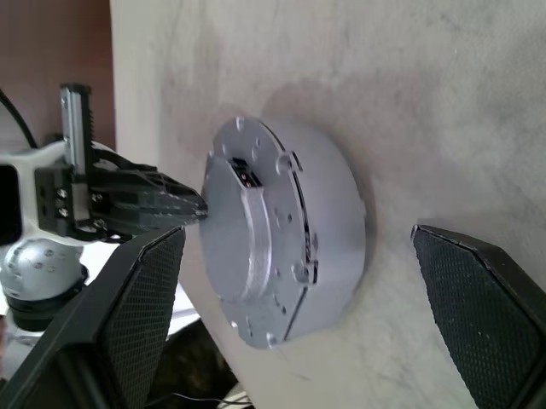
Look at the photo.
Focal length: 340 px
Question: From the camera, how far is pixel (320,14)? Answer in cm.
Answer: 13.3

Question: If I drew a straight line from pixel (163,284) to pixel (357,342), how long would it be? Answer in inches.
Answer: 3.4

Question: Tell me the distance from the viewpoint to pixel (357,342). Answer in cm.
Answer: 13.1

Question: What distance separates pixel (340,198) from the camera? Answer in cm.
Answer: 11.2

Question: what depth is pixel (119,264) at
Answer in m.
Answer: 0.070

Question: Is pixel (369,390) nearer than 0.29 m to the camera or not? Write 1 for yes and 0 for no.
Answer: 1

